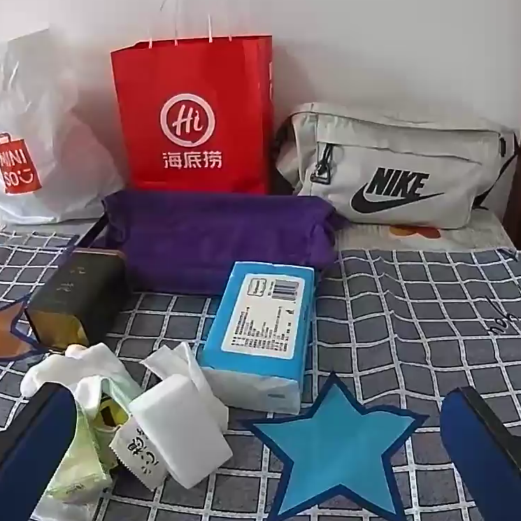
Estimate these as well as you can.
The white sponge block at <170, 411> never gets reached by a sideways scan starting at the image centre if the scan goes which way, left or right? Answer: right
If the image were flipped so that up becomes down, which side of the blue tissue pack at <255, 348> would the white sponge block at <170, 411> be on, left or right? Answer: left
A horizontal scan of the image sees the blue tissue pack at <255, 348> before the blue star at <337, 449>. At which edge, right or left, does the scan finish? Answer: right
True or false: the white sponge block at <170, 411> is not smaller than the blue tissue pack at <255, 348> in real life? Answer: false
